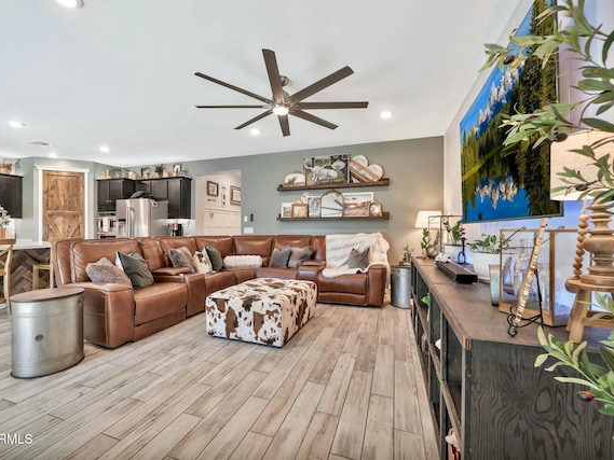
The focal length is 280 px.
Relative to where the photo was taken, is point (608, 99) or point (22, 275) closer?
point (608, 99)

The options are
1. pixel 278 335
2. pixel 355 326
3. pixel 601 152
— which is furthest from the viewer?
pixel 355 326

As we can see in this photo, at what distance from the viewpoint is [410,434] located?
1481mm

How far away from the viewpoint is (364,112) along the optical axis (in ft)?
11.9

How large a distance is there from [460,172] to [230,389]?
129 inches

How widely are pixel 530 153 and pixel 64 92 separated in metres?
4.36

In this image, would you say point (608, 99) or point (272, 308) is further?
point (272, 308)

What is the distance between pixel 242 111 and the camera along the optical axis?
3.57m

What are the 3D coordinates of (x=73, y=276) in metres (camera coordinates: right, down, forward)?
(-2.26, 0.45, 2.60)

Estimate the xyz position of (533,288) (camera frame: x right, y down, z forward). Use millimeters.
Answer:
(757, 196, 945)

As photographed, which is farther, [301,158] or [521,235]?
[301,158]

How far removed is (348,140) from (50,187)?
21.2 feet

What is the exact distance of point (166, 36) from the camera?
2.15 metres

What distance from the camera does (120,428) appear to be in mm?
1459

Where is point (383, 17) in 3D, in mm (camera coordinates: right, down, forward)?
(547, -1528, 1997)

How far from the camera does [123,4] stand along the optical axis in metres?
1.85

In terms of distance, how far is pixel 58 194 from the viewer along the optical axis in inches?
235

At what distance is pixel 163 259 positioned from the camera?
3709 millimetres

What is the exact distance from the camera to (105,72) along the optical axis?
2660 millimetres

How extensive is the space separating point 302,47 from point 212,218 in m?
5.12

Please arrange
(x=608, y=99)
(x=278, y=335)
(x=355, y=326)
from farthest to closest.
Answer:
(x=355, y=326), (x=278, y=335), (x=608, y=99)

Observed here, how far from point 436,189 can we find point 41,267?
19.5ft

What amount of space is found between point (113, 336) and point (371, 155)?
4451 millimetres
